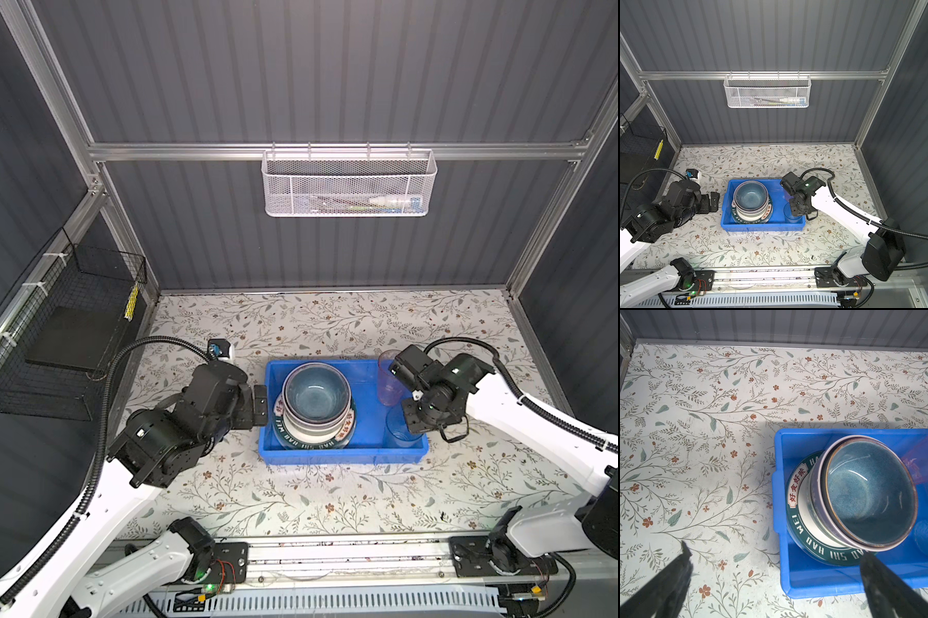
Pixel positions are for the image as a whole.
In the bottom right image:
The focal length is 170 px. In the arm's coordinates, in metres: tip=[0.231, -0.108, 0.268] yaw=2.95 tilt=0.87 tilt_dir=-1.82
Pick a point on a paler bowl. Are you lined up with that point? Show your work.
Paler bowl: at (819, 472)
Spot straight below the gripper: (762, 549)
Gap right in the picture: about 0.073 m
Gap up in the picture: about 0.093 m
Picture right, in the arm's axes = (cos(yaw), sin(yaw)) = (cos(2.95), sin(2.95)) = (-0.982, 0.190)
Picture up, in the arm's axes = (-sin(yaw), cos(yaw)) = (-0.190, -0.982)
Move = gap right * picture right + gap up * picture up = 0.073 * (-0.982, 0.190) + 0.093 * (-0.190, -0.982) = (-0.089, -0.077) m
Target = tip + move = (0.231, -0.108) + (-0.089, -0.077) = (0.142, -0.185) m
Length of the move = sqrt((-0.089)^2 + (-0.077)^2) = 0.118 m
Lined up (within 0.02 m)? 0.118 >= 0.02, so no
